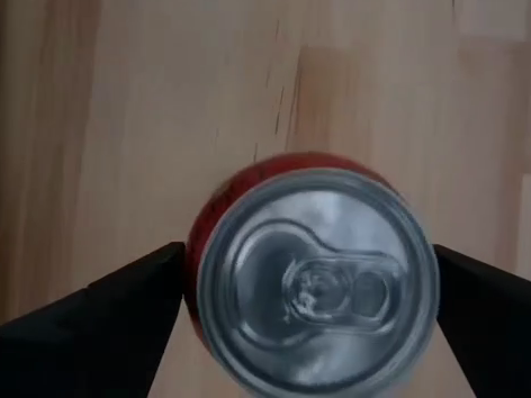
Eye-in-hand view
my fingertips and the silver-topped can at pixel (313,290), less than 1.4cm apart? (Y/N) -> N.
